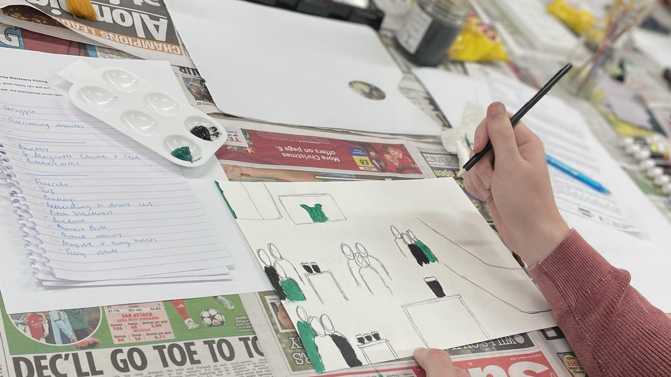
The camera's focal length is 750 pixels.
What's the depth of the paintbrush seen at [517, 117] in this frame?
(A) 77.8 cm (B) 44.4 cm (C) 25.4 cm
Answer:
(A) 77.8 cm
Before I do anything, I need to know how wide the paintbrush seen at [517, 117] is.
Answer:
0.8 cm.
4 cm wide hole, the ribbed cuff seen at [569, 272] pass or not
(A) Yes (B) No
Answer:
(B) No
